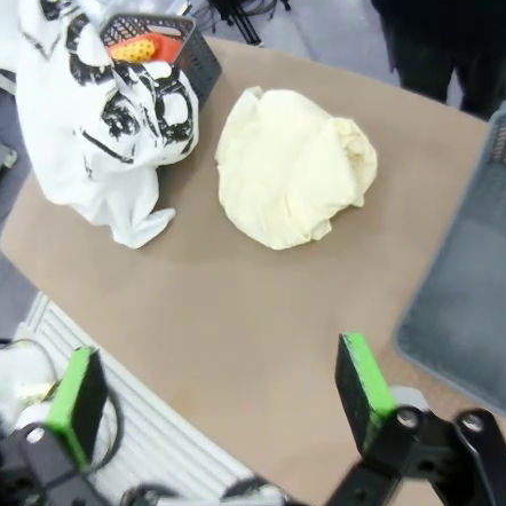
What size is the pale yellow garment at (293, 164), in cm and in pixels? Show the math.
True span ~ 20.6 cm
Opposite edges: (256, 239), (321, 109)
Apparent span = sqrt((321 - 256)**2 + (239 - 109)**2) = 145 px
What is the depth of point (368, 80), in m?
0.592
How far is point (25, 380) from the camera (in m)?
0.824
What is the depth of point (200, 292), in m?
0.628
